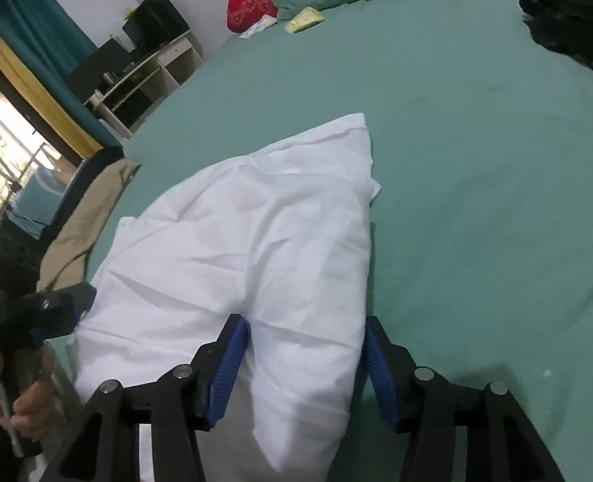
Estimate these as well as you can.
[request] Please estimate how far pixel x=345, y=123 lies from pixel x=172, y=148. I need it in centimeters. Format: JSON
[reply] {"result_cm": 30}
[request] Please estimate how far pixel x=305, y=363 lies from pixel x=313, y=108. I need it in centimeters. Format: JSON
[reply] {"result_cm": 22}
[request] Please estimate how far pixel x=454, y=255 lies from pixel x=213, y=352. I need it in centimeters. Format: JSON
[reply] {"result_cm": 11}
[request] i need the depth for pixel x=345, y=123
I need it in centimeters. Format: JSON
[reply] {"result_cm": 18}
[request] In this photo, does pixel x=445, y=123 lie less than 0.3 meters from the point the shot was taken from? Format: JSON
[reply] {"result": true}
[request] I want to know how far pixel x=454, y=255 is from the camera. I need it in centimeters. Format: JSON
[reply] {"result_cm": 10}
